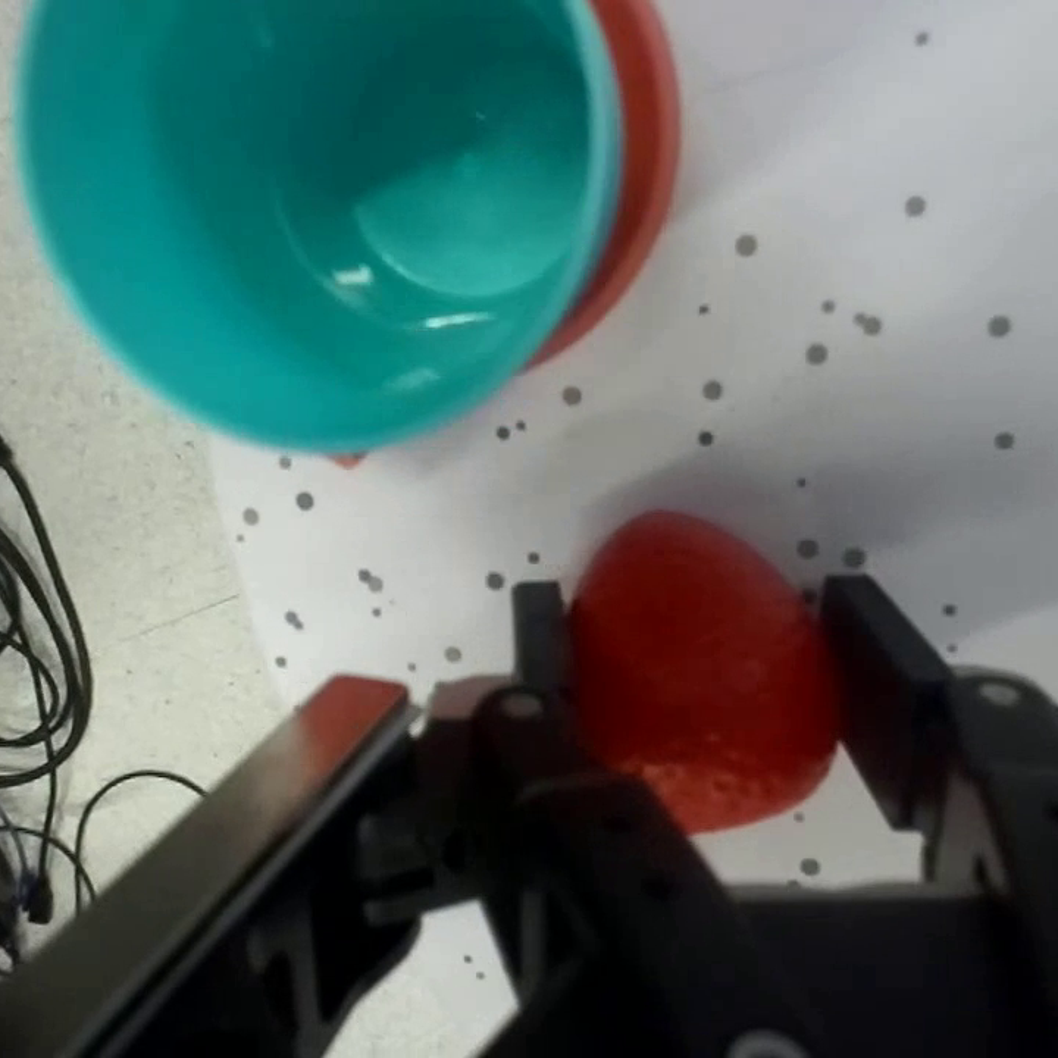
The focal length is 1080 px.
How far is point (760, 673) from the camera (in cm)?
15.0
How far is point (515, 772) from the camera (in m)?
0.106
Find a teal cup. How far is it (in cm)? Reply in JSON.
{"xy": [319, 222], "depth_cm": 14.1}
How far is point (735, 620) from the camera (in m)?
0.153
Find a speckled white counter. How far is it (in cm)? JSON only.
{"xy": [992, 384], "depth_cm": 15.9}
